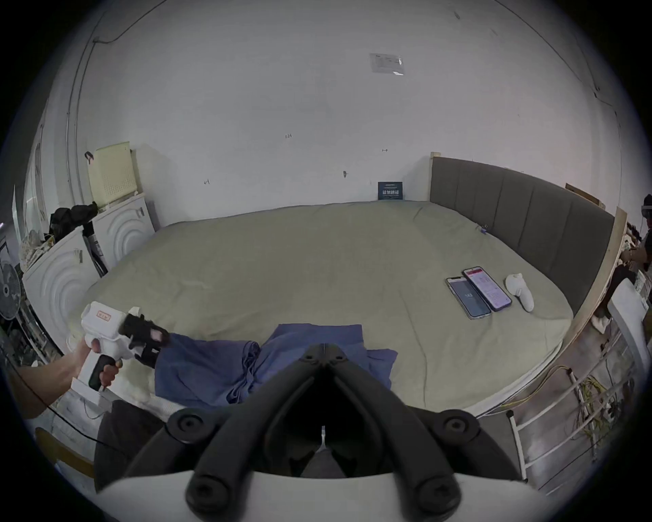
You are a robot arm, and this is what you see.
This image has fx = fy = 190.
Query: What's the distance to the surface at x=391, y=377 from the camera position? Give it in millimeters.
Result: Looks like 269 mm.
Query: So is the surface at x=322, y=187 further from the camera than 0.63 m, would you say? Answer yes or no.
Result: yes
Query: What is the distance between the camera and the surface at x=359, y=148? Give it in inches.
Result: 42.6 in, roughly.
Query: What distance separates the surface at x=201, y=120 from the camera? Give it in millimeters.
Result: Depth: 907 mm.
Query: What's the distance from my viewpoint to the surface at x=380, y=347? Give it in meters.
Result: Somewhere near 0.323 m.
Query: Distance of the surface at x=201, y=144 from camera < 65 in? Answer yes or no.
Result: yes
